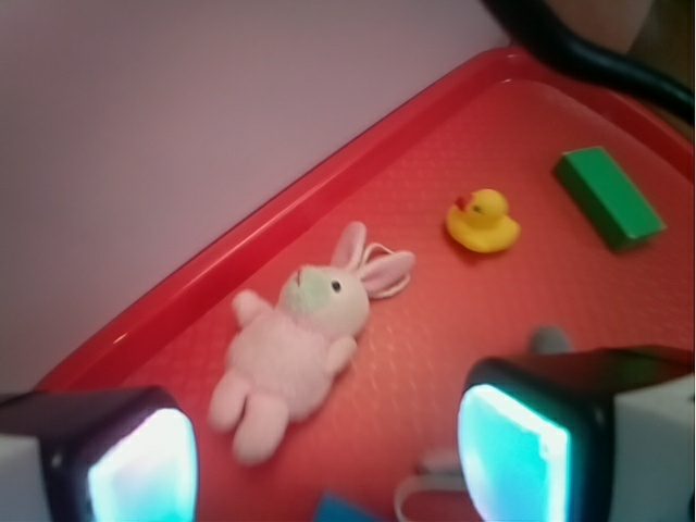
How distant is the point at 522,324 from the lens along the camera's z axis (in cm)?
22.5

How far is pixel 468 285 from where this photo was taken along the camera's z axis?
235 mm

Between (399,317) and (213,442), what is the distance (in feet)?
0.429

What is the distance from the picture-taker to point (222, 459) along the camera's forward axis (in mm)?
192

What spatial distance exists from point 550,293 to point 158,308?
25.2 cm

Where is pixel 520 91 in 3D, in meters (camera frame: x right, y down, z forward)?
(0.171, -0.157, 0.311)

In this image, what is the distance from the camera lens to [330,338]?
19.7 cm

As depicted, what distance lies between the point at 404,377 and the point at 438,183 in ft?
0.478

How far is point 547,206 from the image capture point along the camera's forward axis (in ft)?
0.859

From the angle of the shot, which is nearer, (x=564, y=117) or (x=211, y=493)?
(x=211, y=493)

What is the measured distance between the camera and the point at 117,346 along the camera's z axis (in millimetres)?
206

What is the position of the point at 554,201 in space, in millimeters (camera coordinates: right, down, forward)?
(169, -49, 263)

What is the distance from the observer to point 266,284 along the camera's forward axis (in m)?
0.236

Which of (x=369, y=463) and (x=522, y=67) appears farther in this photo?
(x=522, y=67)

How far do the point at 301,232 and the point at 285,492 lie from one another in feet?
0.517

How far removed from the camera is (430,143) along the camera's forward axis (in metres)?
0.284
